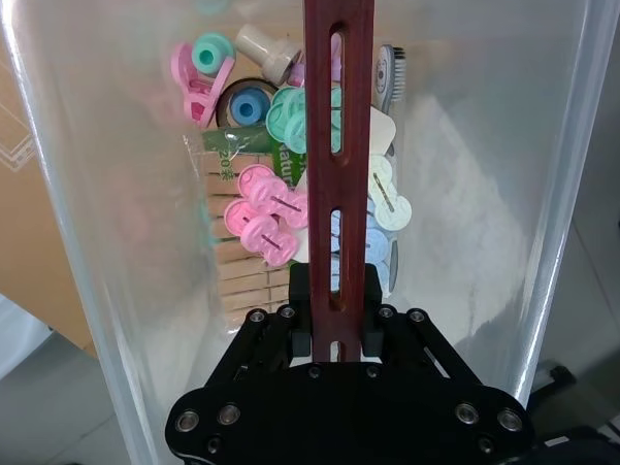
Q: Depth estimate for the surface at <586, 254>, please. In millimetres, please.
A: Around 1220 mm
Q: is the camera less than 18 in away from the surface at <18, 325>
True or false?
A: False
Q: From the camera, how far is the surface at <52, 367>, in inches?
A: Around 42.9 in
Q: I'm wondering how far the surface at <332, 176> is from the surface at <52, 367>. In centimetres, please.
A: Around 125.3 cm
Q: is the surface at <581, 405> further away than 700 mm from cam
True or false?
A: True
